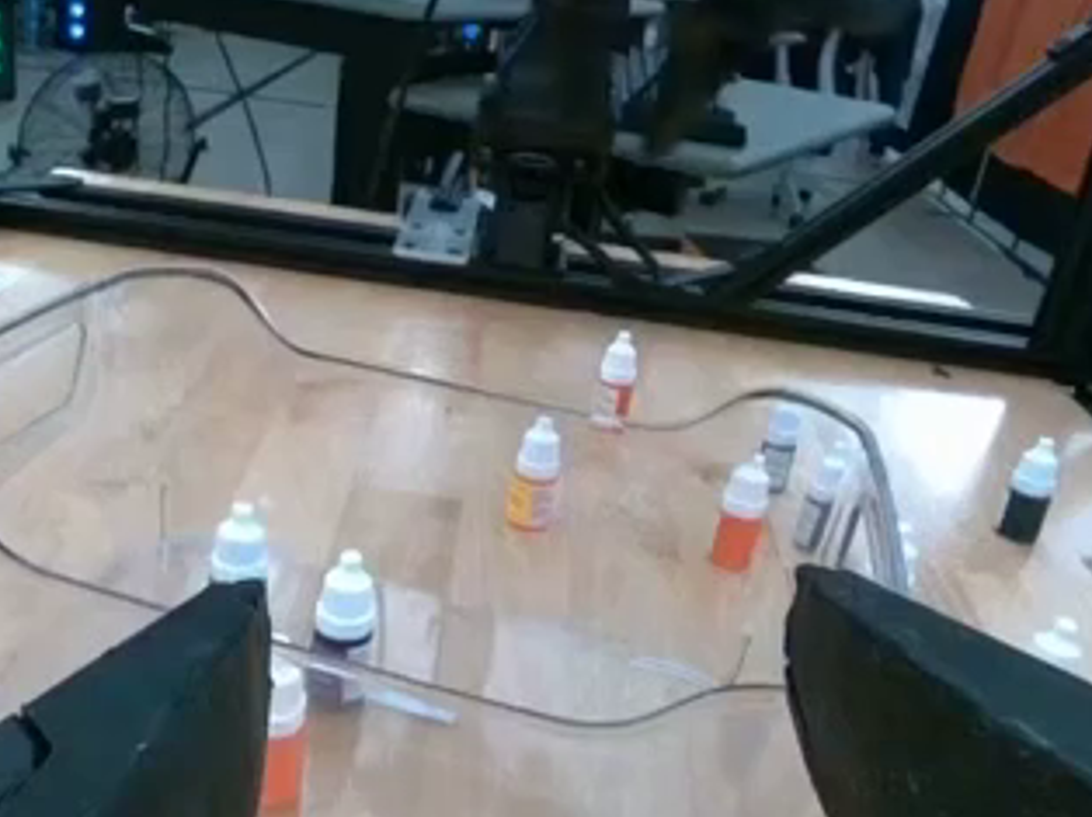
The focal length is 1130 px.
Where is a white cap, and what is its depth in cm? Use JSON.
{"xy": [349, 585], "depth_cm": 35.2}
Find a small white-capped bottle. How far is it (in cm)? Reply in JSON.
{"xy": [620, 345], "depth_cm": 64.9}
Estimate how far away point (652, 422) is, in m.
0.596
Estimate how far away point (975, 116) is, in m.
0.692
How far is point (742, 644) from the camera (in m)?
0.420
